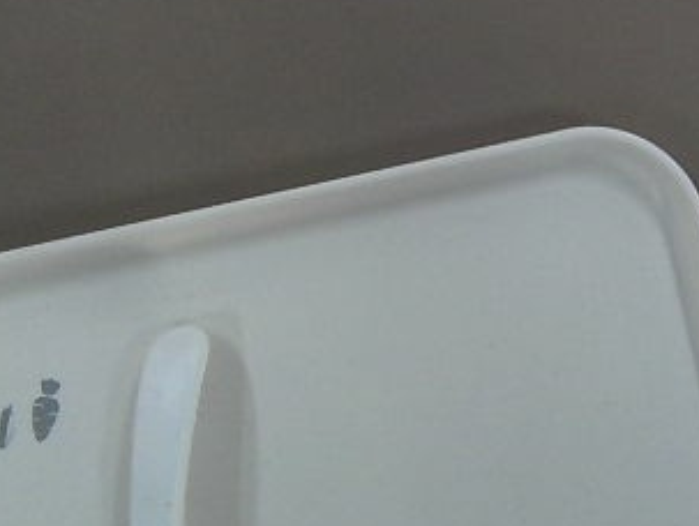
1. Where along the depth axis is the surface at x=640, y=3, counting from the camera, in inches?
12.3 in.
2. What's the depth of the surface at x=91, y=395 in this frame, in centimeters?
31.2 cm.
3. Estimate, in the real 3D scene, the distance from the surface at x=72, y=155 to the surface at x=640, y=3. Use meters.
0.172 m.
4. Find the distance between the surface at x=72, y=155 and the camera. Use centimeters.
31.2 cm.
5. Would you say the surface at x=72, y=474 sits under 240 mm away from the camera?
No.
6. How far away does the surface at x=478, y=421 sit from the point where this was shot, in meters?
0.312 m.
